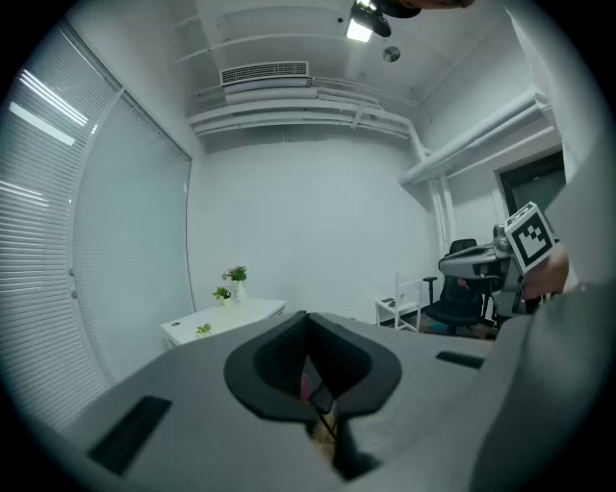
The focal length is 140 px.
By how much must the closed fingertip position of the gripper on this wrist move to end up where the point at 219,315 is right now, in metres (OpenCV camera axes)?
(-0.661, 0.490, 0.818)

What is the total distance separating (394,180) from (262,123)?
6.416ft

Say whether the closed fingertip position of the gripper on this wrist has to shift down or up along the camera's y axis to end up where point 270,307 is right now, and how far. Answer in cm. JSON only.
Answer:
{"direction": "down", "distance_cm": 45.5}

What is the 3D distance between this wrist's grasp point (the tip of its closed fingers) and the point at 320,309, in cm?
172.5

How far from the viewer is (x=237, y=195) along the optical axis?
163.0 cm

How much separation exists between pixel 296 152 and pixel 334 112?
77.2 cm

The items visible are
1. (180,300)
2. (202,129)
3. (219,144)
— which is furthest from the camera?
(219,144)

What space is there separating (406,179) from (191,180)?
110.20 inches

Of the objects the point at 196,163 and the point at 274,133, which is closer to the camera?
the point at 196,163

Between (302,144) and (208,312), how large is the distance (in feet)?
7.198

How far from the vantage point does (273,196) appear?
5.488 feet

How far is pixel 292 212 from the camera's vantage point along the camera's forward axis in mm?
1683

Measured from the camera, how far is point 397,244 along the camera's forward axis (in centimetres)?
179.8

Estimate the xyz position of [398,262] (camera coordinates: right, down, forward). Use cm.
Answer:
(126.1, 26.6, 178.7)

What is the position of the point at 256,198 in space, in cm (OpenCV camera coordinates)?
(-60.6, -54.5, 165.1)

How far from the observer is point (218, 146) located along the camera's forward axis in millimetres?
1631

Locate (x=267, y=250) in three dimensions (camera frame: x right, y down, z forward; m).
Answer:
(-0.458, 0.078, 1.631)

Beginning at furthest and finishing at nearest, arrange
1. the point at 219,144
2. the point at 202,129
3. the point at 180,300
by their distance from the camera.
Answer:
the point at 219,144
the point at 202,129
the point at 180,300

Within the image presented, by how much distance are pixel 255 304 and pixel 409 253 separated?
2.052 meters

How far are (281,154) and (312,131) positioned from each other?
0.611m

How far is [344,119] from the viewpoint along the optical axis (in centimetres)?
147.6

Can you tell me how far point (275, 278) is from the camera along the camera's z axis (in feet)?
5.335

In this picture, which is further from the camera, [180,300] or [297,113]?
[297,113]

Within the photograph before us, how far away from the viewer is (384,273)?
175.8 cm

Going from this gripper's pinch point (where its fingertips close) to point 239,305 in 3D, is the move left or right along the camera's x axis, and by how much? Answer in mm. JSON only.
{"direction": "left", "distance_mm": 612}

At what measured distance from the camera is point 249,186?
1.650 m
